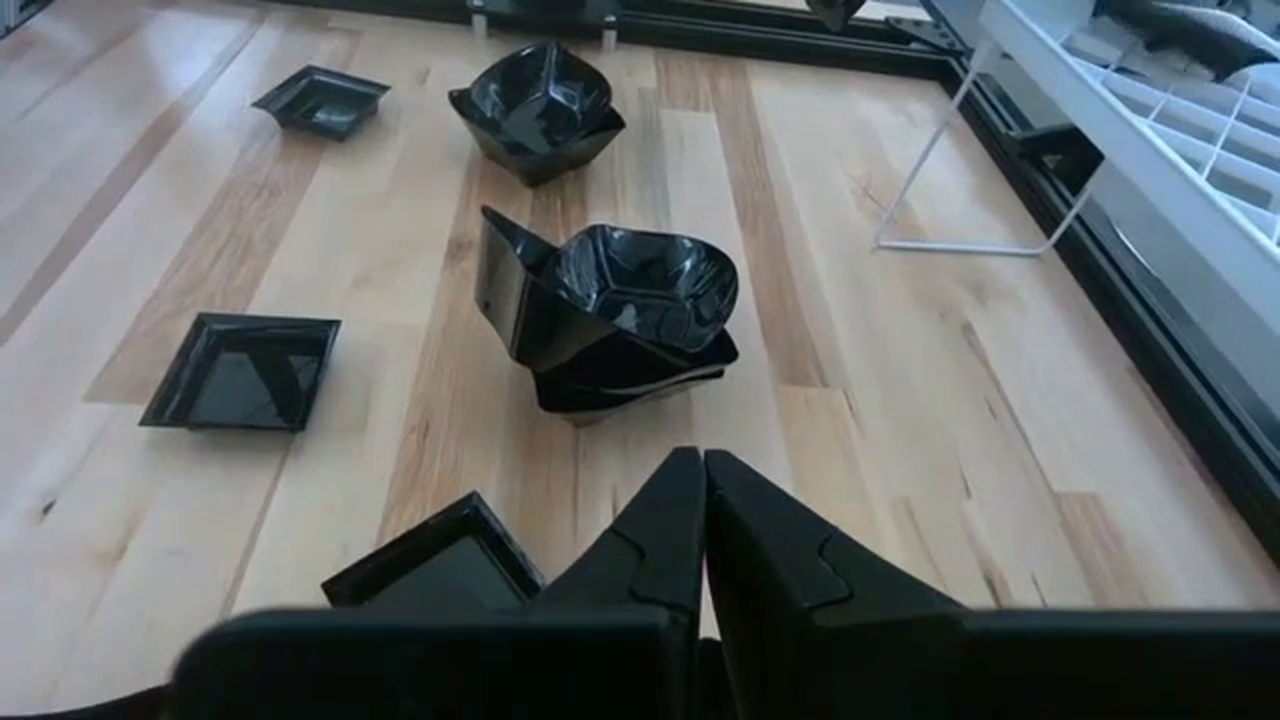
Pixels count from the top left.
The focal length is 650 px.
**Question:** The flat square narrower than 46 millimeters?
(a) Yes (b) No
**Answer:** b

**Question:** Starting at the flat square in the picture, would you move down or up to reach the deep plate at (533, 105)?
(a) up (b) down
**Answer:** a

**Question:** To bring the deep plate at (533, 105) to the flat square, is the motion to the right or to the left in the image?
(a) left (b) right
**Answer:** a

